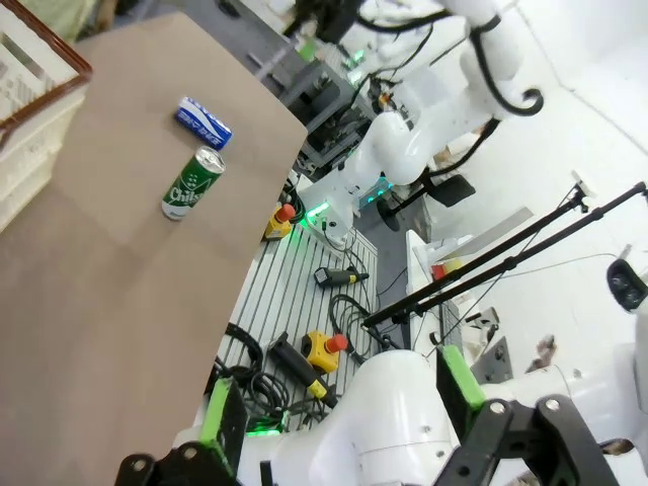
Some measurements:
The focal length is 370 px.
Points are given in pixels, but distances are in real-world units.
pixel (35, 183) ↔ pixel (66, 398) distance = 27.7 centimeters
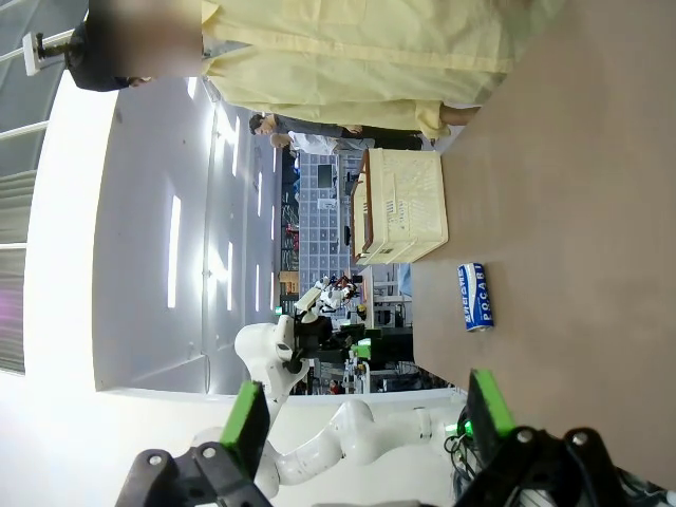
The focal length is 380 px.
pixel (109, 158) ↔ pixel (431, 59) distance = 208.3 centimeters
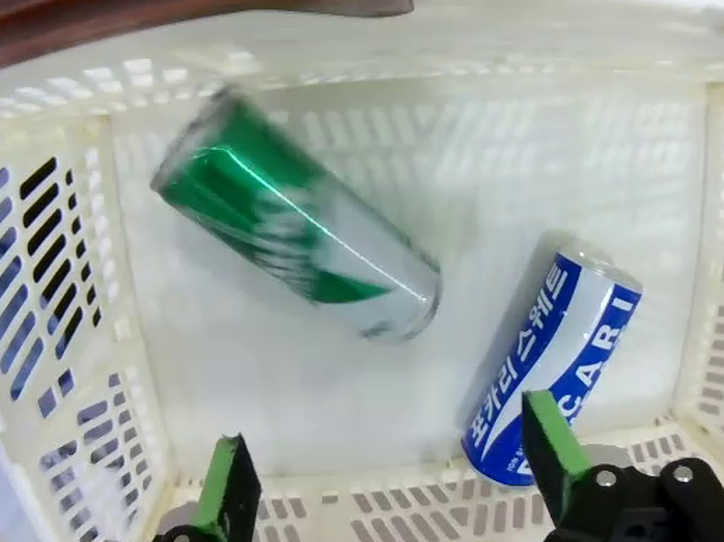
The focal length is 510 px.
pixel (518, 214) ↔ pixel (595, 289) distance = 6.1 centimeters
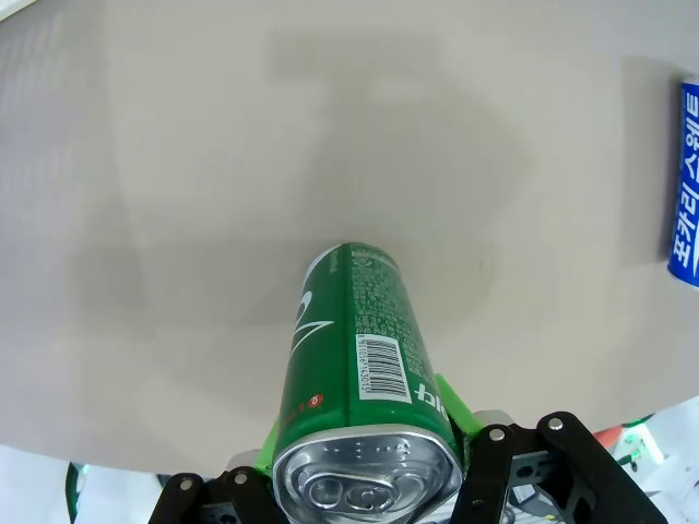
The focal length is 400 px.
pixel (301, 219) ↔ pixel (526, 141) distance = 12.3 centimeters
